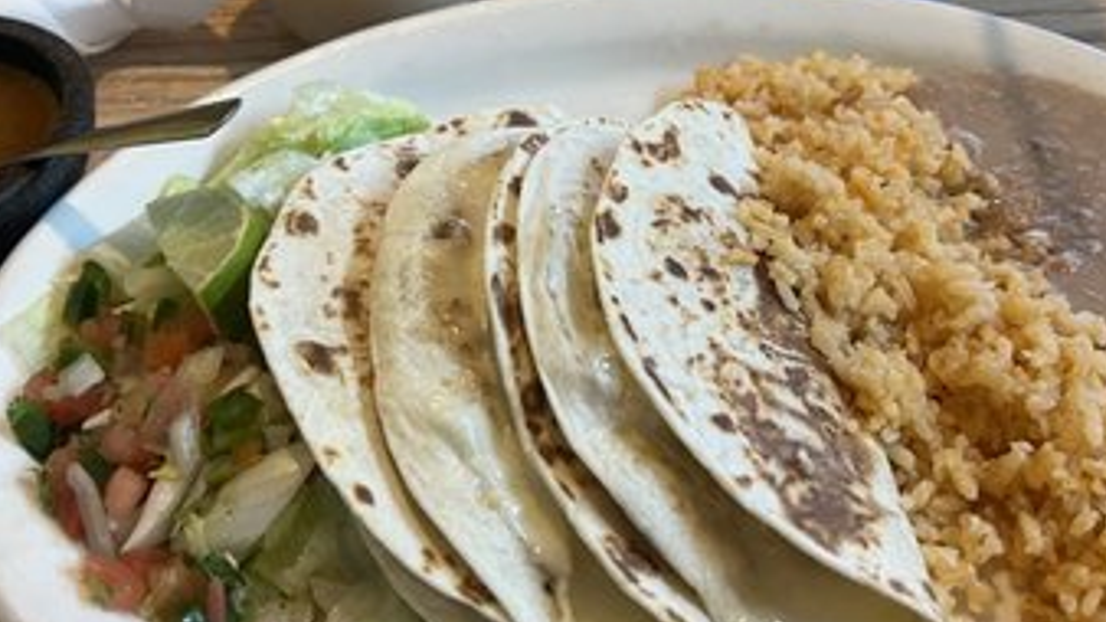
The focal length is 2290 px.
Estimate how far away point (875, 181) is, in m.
0.611
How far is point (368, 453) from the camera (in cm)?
52.7
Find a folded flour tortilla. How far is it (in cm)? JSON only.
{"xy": [495, 463], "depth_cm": 52.6}
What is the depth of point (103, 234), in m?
0.602
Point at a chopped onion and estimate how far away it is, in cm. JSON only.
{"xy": [168, 486], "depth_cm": 53.9}
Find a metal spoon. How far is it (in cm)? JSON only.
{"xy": [135, 132], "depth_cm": 60.4}
